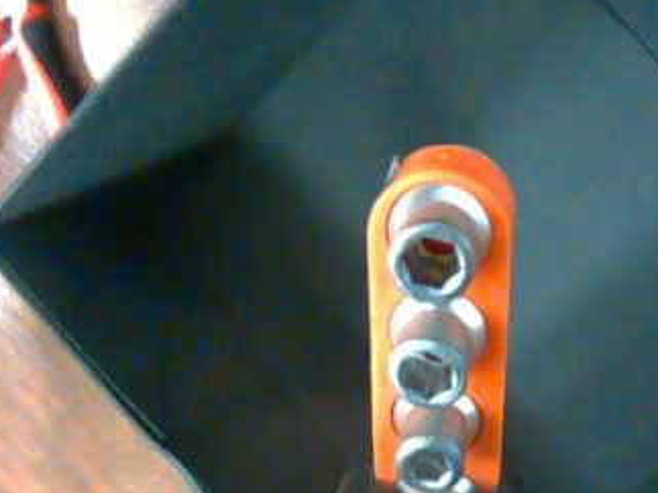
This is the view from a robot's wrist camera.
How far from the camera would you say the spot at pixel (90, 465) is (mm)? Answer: around 294 mm
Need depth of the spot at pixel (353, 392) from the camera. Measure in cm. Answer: around 24.9 cm
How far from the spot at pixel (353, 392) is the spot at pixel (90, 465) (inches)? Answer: around 4.8 in
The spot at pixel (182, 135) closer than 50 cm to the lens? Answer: yes
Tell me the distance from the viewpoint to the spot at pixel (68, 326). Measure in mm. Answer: around 194 mm
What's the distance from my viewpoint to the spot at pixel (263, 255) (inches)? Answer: around 10.1 in
